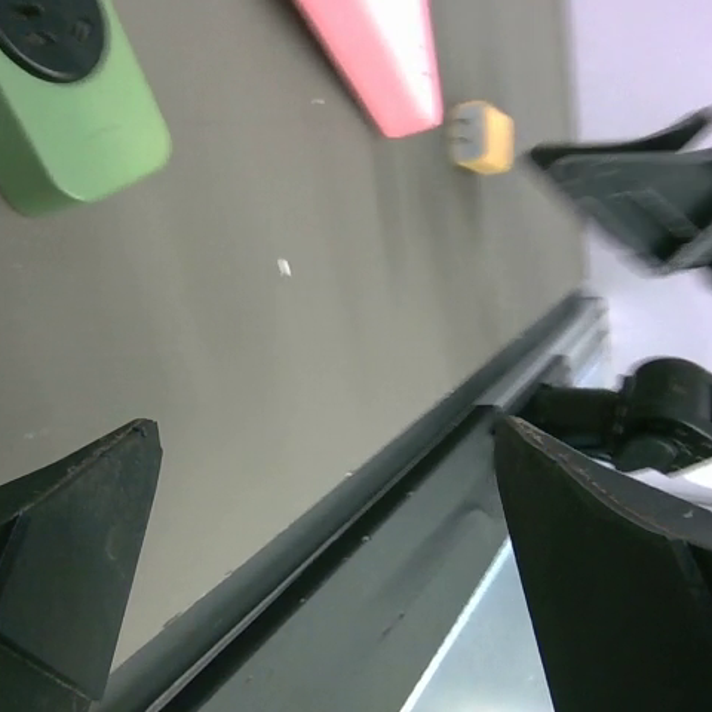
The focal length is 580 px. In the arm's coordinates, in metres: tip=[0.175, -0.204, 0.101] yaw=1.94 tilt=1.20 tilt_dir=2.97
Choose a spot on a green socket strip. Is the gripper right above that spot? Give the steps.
Green socket strip: at (43, 82)
Spot straight below the gripper: (125, 421)
Error right in the image ≈ -0.048 m
Error up in the image ≈ 0.092 m
Image right, in the arm's axes = (cos(yaw), sin(yaw)) = (cos(1.94), sin(1.94)) = (-0.361, 0.933)
Image up, in the arm's axes = (-sin(yaw), cos(yaw)) = (-0.933, -0.361)
Move = error right × image right + error up × image up = -0.048 × (-0.361, 0.933) + 0.092 × (-0.933, -0.361) = (-0.069, -0.078) m
Target = tip + move = (0.175, -0.204) + (-0.069, -0.078) = (0.106, -0.282) m
Distance to move = √((-0.069)² + (-0.078)²) = 0.104 m
Lined up (within 0.02 m)? 0.104 ≥ 0.02, so no
